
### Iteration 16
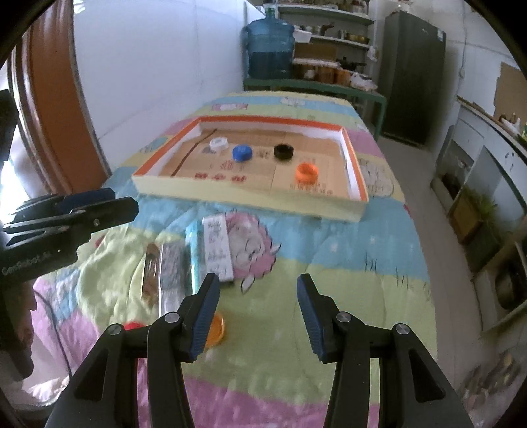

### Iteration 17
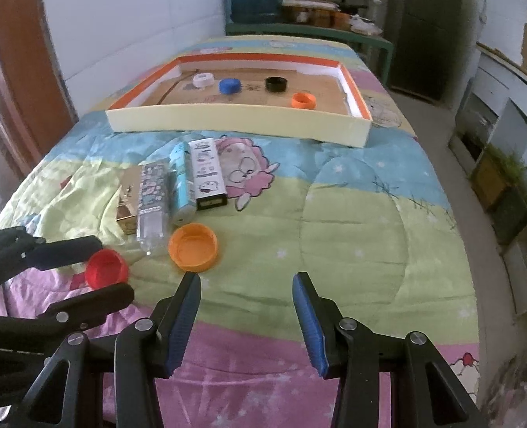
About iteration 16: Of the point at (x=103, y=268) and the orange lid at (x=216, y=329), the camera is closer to the orange lid at (x=216, y=329).
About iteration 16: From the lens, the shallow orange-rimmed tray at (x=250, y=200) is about 0.23 metres away.
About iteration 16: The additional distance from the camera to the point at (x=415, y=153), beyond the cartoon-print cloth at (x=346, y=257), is 1.30 metres.
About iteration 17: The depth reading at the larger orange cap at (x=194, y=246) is 0.15 metres.
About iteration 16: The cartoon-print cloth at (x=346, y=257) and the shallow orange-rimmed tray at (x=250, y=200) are 0.12 metres apart.
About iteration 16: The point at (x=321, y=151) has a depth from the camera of 0.32 metres.
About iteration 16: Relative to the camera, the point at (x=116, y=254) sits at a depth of 0.19 metres.
